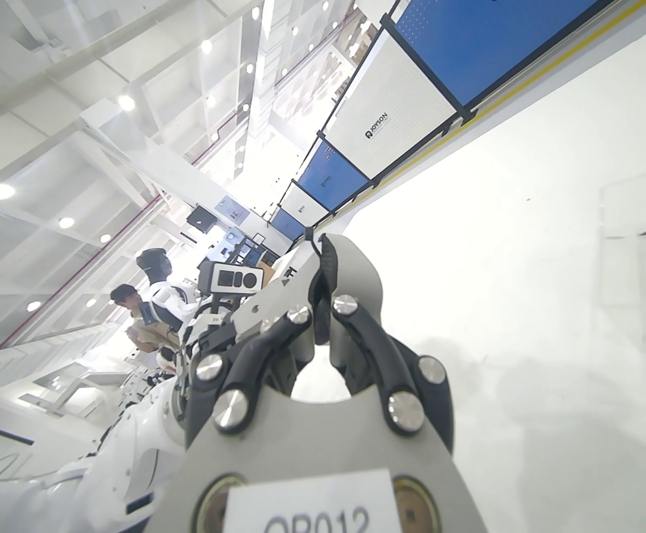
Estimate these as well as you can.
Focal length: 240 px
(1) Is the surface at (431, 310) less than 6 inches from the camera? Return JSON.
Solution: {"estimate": false}
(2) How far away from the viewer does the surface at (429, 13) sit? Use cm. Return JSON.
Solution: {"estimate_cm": 160.4}
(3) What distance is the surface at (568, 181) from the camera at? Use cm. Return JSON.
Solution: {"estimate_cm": 22.0}
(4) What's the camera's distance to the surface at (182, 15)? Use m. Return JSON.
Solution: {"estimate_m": 3.785}
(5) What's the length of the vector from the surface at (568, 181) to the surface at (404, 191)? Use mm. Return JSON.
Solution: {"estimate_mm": 340}
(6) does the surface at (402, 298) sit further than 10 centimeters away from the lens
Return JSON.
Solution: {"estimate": true}
